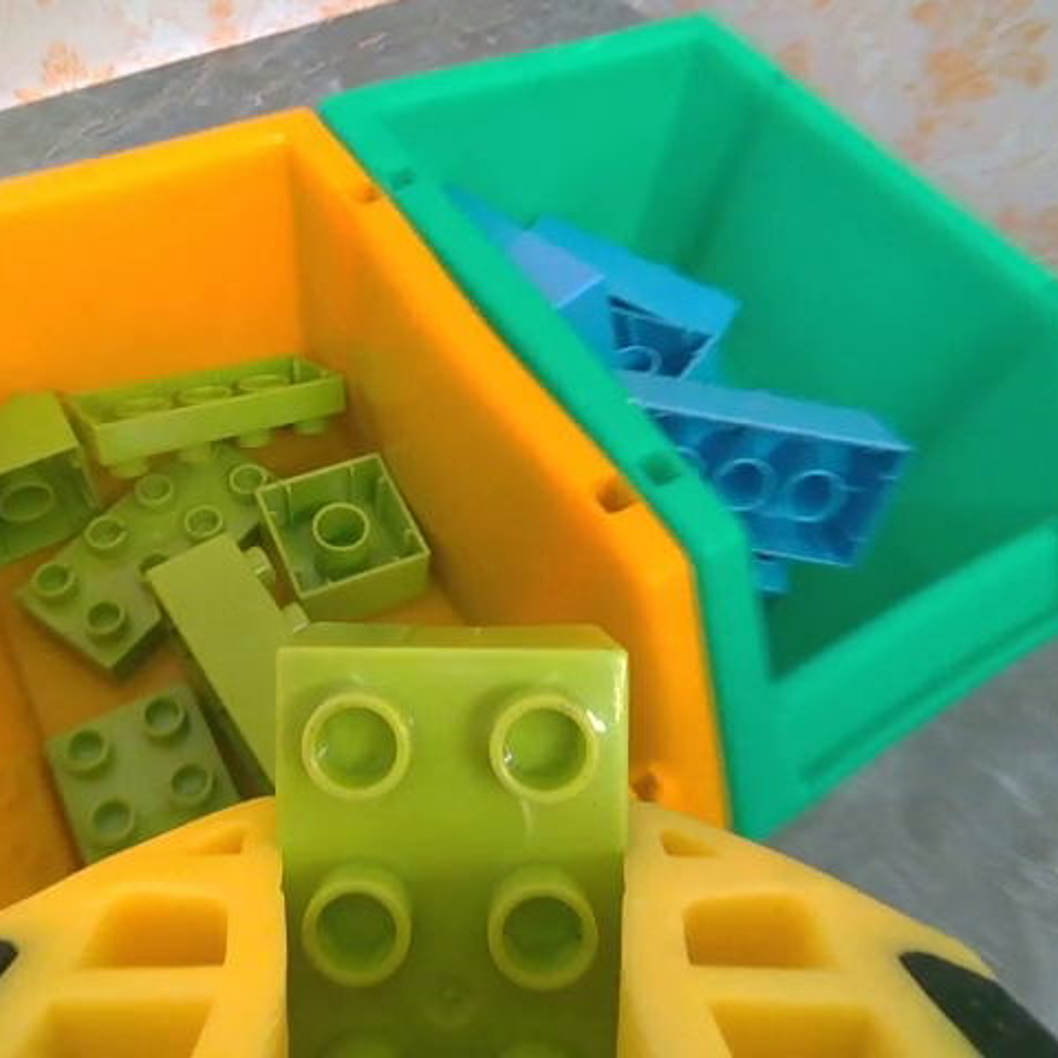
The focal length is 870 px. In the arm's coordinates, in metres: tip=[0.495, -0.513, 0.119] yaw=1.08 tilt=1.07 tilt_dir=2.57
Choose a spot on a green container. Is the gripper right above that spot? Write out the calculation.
Green container: at (664, 137)
Going straight down, the gripper lands at: (452, 852)
Offset right in the image ≈ 0.067 m
Offset up in the image ≈ 0.207 m
Image right, in the arm's axes = (cos(yaw), sin(yaw)) = (cos(1.08), sin(1.08)) = (0.471, 0.882)
Image up, in the arm's axes = (-sin(yaw), cos(yaw)) = (-0.882, 0.471)
Move = offset right × image right + offset up × image up = 0.067 × (0.471, 0.882) + 0.207 × (-0.882, 0.471) = (-0.151, 0.157) m
New position = tip + move = (0.495, -0.513) + (-0.151, 0.157) = (0.344, -0.356) m
Length of the move = √((-0.151)² + 0.157²) = 0.218 m
Lined up (within 0.02 m)? 0.218 ≥ 0.02, so no
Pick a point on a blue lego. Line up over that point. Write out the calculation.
Blue lego: at (567, 281)
Going straight down, the gripper lands at: (452, 852)
Offset right in the image ≈ 0.030 m
Offset up in the image ≈ 0.129 m
Image right, in the arm's axes = (cos(yaw), sin(yaw)) = (cos(1.08), sin(1.08)) = (0.471, 0.882)
Image up, in the arm's axes = (-sin(yaw), cos(yaw)) = (-0.882, 0.471)
Move = offset right × image right + offset up × image up = 0.030 × (0.471, 0.882) + 0.129 × (-0.882, 0.471) = (-0.100, 0.087) m
New position = tip + move = (0.495, -0.513) + (-0.100, 0.087) = (0.395, -0.426) m
Length of the move = √((-0.100)² + 0.087²) = 0.133 m
Lined up already (within 0.02 m)? 0.133 ≥ 0.02, so no
